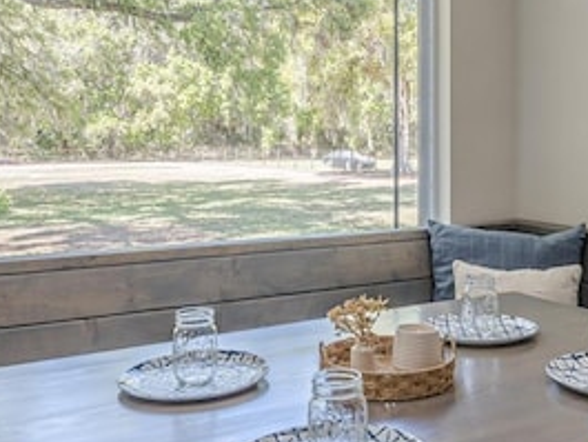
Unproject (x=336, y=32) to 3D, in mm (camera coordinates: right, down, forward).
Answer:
(165, -730, 2848)

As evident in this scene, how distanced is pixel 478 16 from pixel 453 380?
198 cm

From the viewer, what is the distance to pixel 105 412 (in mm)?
1381

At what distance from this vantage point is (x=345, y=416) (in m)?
1.05

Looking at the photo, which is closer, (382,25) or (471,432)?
(471,432)

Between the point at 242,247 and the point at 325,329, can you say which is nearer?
the point at 325,329

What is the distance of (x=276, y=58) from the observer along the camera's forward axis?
8.98 ft

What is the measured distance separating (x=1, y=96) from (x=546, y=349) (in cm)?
173

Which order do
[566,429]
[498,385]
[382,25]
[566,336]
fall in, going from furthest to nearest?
1. [382,25]
2. [566,336]
3. [498,385]
4. [566,429]

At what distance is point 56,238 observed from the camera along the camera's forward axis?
8.11 feet

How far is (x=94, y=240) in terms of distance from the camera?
2.52m

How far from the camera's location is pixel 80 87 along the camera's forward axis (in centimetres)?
247

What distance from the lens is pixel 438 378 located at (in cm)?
137

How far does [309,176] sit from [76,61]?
2.98ft

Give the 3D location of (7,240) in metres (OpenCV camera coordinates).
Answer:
(-0.83, 0.05, 2.39)

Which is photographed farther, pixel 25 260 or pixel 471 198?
pixel 471 198

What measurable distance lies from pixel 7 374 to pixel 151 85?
1.20 meters

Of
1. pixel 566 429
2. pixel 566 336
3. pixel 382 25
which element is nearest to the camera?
pixel 566 429

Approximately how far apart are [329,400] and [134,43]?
178 cm

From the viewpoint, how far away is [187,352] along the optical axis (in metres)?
1.48

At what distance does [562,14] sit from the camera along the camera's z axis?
280 centimetres

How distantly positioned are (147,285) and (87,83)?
2.21 feet

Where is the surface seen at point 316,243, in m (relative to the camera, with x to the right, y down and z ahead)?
(0.08, 0.07, 2.61)
